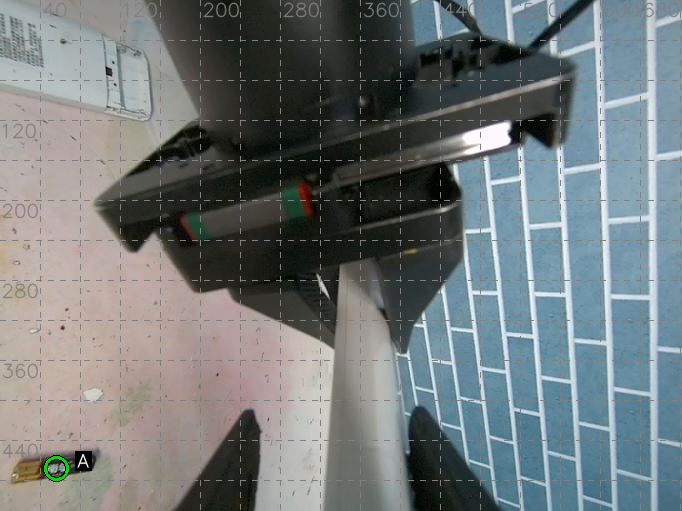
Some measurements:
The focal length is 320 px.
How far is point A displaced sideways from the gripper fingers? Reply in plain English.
Looks like 7.1 inches to the left.
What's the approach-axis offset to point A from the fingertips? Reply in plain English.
2.6 inches from the fingertips.
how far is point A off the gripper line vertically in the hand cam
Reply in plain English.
Offset is 5.2 inches down.
